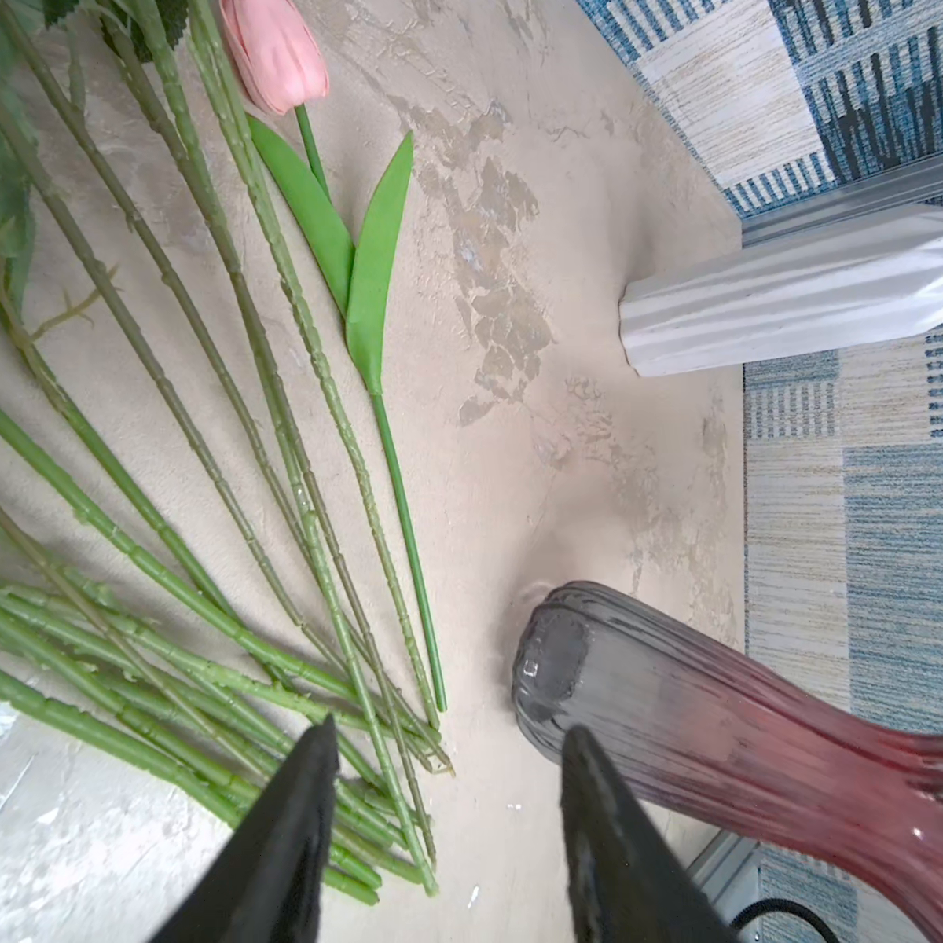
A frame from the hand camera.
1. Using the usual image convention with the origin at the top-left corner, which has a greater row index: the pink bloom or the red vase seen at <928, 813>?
the red vase
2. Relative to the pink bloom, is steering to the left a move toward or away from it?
toward
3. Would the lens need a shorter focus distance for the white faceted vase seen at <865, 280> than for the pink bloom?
no
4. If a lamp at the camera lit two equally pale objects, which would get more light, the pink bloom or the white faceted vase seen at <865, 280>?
the pink bloom
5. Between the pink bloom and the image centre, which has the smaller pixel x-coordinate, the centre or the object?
the object
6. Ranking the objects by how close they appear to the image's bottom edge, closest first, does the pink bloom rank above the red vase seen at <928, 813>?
no
